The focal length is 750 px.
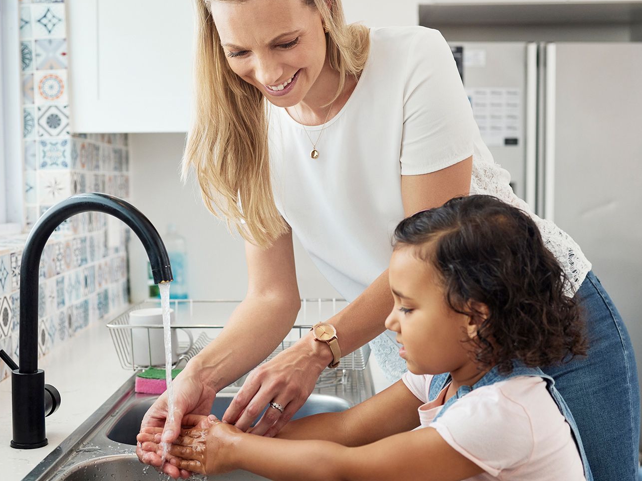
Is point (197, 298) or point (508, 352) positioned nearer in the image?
point (508, 352)

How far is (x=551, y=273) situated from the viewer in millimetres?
897

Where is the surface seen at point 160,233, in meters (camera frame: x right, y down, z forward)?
(-0.56, -0.03, 2.59)

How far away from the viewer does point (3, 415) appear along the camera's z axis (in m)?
1.15

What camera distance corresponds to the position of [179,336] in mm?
1635

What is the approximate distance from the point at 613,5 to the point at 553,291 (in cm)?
203

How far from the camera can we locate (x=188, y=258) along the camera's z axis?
2.56 m

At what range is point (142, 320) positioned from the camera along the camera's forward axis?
4.77 ft

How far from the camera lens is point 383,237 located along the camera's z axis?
1.22 meters

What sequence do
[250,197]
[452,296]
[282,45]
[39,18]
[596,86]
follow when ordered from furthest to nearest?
[596,86], [39,18], [250,197], [282,45], [452,296]

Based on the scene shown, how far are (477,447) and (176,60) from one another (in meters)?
1.42

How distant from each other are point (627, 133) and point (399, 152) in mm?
1688

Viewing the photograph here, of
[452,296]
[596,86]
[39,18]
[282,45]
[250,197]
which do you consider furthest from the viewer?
[596,86]

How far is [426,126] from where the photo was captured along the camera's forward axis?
111 centimetres

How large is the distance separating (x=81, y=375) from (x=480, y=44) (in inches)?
68.6

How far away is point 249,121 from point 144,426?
511 millimetres

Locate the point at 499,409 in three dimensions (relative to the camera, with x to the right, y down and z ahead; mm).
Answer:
(190, 180, 812)

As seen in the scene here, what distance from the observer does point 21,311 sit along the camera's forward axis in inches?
39.3

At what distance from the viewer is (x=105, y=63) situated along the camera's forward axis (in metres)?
1.92

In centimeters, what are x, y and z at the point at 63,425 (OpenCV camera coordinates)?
(-39, 28, 111)

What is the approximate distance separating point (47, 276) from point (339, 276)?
0.71m

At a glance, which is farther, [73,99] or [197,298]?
[197,298]

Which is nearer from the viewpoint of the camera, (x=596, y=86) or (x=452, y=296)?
(x=452, y=296)
